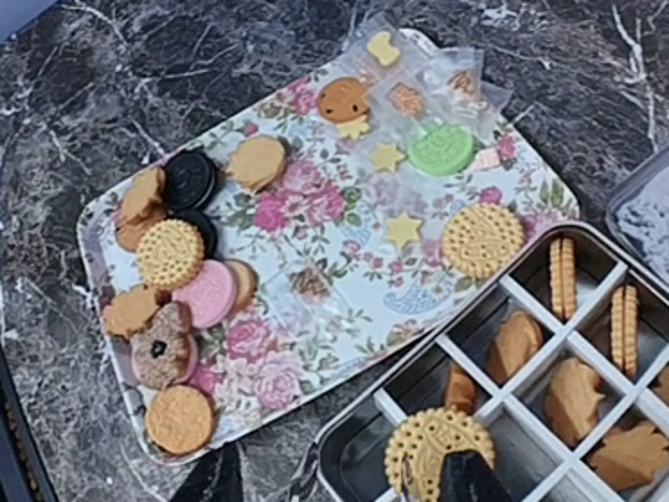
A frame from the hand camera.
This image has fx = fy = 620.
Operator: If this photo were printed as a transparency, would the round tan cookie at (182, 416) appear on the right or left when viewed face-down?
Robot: right
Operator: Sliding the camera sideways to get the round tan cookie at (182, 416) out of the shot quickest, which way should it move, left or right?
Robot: right
